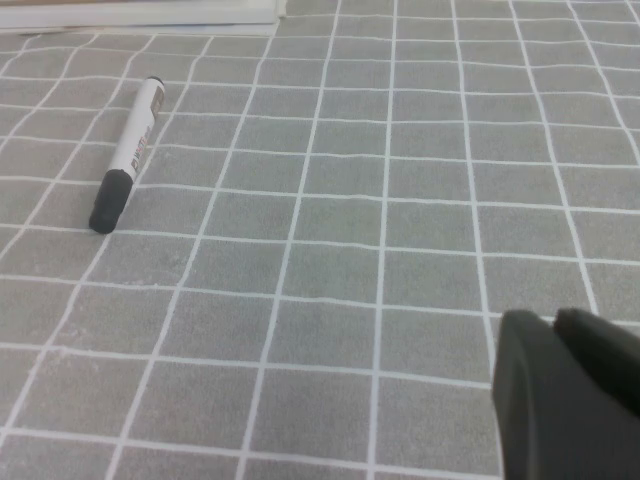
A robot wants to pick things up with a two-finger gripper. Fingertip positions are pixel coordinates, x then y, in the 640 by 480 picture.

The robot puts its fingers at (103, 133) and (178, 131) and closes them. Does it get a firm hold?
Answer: Yes

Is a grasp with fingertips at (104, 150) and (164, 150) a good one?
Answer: Yes

